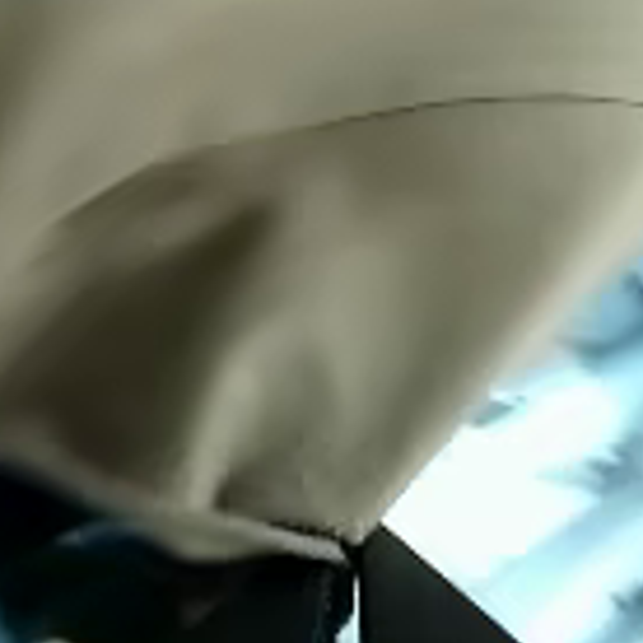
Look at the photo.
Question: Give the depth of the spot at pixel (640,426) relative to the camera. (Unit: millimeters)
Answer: 446

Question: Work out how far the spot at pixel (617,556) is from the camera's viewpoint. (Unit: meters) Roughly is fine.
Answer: 0.51

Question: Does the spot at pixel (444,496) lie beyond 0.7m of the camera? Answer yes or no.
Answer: no

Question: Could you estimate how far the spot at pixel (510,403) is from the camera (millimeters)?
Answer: 353

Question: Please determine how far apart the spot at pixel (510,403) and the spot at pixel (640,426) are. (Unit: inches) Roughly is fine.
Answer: 5

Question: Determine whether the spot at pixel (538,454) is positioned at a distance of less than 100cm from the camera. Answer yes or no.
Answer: yes

